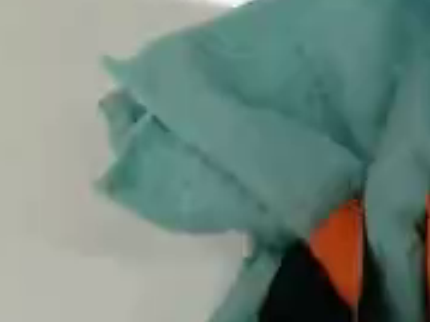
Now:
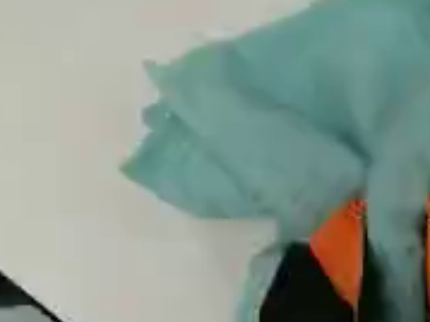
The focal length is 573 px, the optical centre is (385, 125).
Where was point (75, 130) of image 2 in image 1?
out of view
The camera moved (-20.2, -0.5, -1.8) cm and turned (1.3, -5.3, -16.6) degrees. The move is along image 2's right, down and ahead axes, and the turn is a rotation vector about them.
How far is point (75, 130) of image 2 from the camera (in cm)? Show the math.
Same point in image 1: out of view, so can't triangulate
Depth by eye ≈ 27.2 cm
